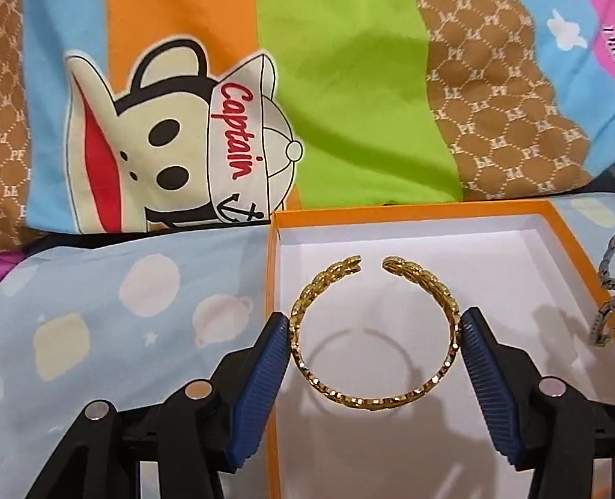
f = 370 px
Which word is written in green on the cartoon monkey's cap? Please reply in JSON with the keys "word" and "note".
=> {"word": "Captain", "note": "The lettering is red, not green."}
How far off is point (519, 90) from whoever took this picture? Use mm. Digits only.
=> 300
From this vantage point, how far off is the striped cartoon blanket at (337, 11)? Use mm. Digits only.
=> 264
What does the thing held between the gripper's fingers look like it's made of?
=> Gold-coloured metal
Estimate the true distance between the pale blue bed cover at (121, 329) and point (421, 164). Use mm. Digits only.
=> 267
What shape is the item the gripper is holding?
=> An open ring with a gap
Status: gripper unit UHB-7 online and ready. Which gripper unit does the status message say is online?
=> The status message says gripper unit UHB-7 is online.
For the log: distance between the striped cartoon blanket at (337, 11) and the orange box at (595, 291)? Use mm. Digits only.
=> 295
